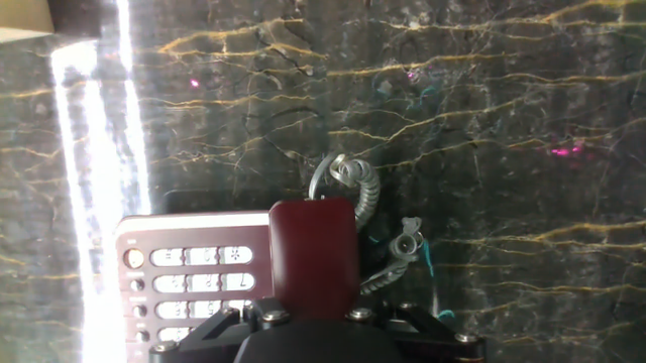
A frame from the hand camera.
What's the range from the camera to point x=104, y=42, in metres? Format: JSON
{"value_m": 0.321}
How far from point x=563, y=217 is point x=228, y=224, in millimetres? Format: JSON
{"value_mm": 225}
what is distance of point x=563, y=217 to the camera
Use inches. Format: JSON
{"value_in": 12.3}
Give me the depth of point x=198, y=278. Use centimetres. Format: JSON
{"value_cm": 30.2}
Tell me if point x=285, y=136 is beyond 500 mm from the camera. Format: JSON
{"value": false}
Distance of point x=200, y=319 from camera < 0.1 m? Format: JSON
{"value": false}
